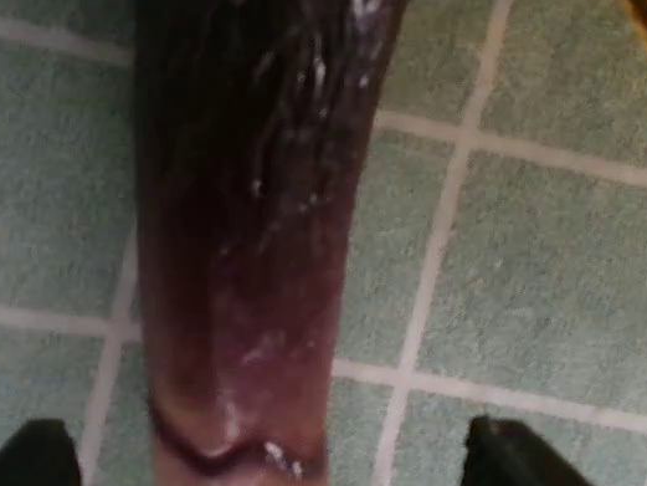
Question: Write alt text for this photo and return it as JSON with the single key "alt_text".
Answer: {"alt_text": "Close-up of a shiny dark purple, eggplant-like object on a green surface with a pale grid, between two dark gripper tips."}

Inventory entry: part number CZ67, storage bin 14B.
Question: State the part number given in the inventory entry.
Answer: The part number is CZ67.

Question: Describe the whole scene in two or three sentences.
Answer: A shiny, elongated object, nearly black at the top and reddish purple lower down, runs from the top edge to the bottom edge of the view. It lies over a muted green surface crossed by pale lines that form a grid. Dark, blurry gripper tips show in the two bottom corners, and a bit of something orange-yellow peeks in at the top right.

Question: How far back from the lens is the eggplant at [260, 134] in cm?
Answer: 13.6 cm

Question: What's nearer the camera in this picture, the point at [199, 124] or the point at [619, 108]?
Answer: the point at [199, 124]

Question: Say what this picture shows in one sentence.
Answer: A long, glossy, dark purple object that looks like an eggplant lies over a green surface marked with pale grid lines, with dark gripper tips at the bottom corners.

